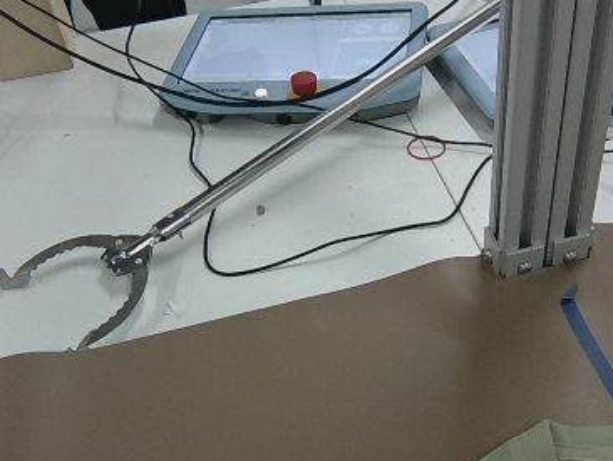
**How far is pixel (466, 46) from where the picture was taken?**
35.5in

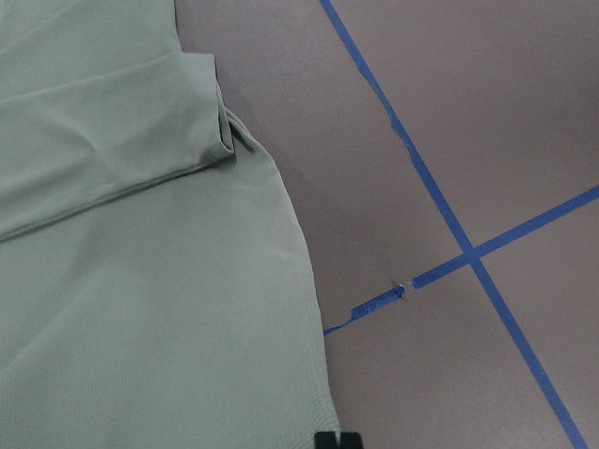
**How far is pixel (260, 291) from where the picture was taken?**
14.6in

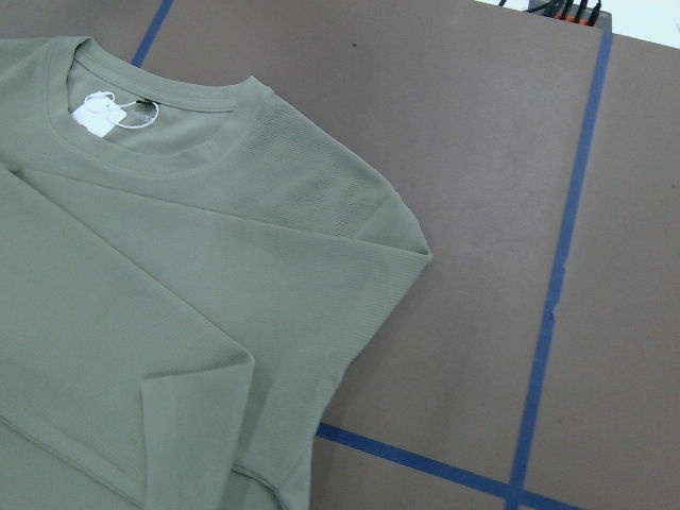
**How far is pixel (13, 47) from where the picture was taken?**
17.8in

